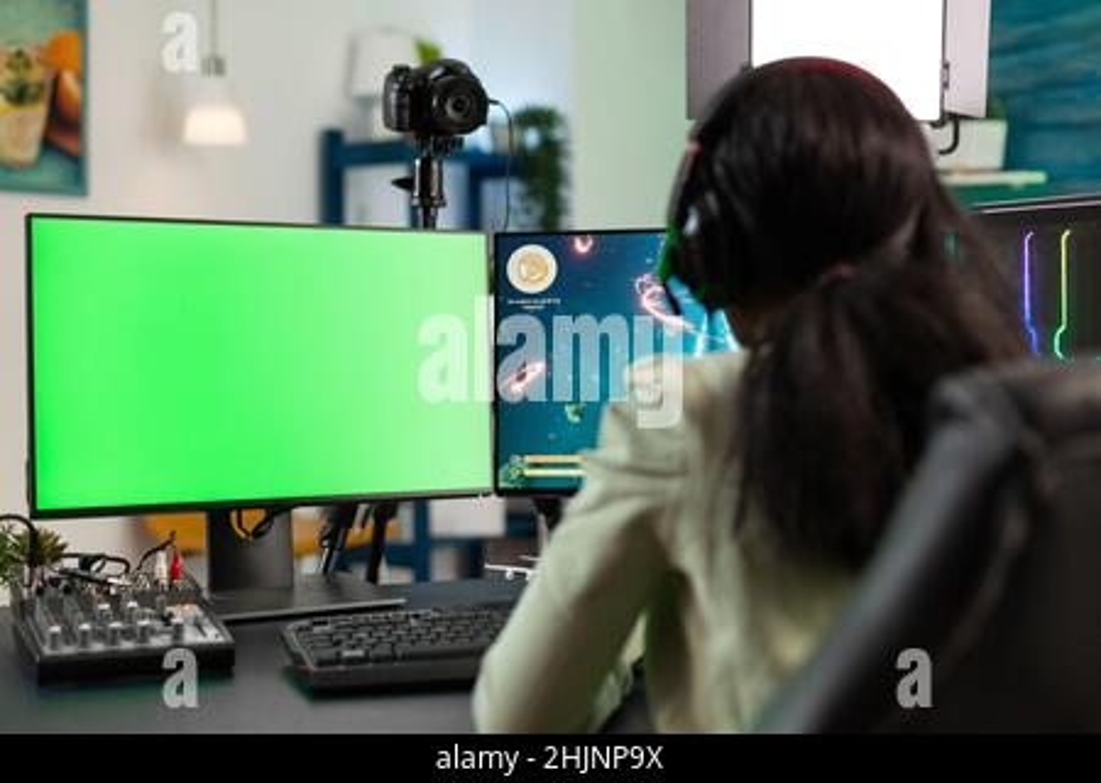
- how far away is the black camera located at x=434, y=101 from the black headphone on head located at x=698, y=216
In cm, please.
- 109.5 cm
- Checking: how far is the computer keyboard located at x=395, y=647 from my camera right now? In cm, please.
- Its depth is about 240.7 cm.
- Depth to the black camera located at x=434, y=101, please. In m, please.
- The black camera located at x=434, y=101 sits about 3.091 m away.
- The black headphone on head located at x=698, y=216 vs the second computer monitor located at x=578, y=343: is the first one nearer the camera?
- Yes
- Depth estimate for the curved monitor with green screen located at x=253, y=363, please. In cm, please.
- Roughly 274.0 cm from the viewpoint.
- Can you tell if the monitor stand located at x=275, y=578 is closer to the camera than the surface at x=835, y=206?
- No
